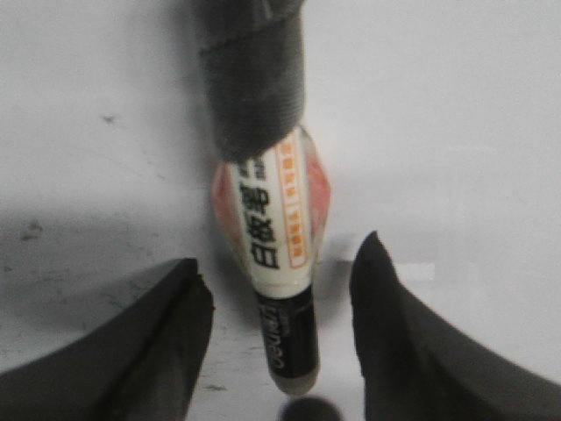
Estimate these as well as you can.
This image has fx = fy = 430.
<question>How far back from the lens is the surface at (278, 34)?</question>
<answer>roughly 0.074 m</answer>
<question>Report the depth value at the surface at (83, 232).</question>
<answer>roughly 0.119 m</answer>
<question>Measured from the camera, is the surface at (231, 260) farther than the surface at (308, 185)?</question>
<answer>yes</answer>
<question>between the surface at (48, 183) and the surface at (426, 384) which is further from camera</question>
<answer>the surface at (48, 183)</answer>
